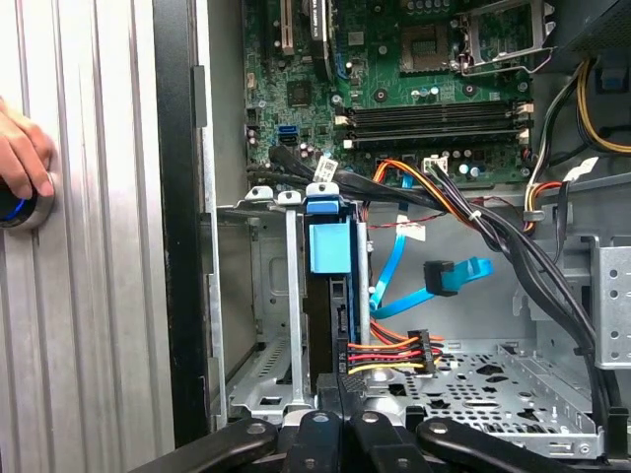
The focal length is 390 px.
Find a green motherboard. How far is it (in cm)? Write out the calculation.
Position in the image: (392, 83)
Opposite edges: (245, 93), (529, 93)
Size in the image = 529 - 245 = 284 px
Physical size ≈ 24.4 cm
Depth = focal length · physical size / size in the image = 390 · 24.4 / 284 = 33.5 cm
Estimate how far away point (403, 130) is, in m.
0.331
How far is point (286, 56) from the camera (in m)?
0.346
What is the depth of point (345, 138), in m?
0.326
